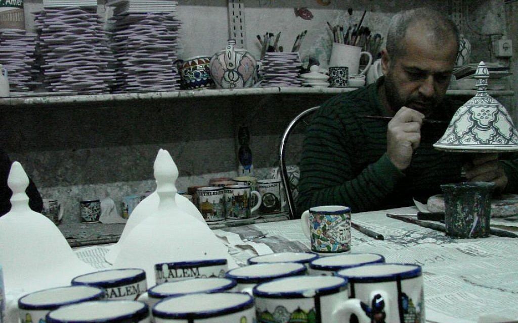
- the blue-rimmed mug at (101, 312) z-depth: 0.739 m
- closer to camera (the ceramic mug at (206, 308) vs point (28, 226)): the ceramic mug at (206, 308)
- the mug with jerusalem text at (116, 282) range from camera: 0.818 m
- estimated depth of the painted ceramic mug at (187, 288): 0.788 m
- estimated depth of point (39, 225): 1.063 m
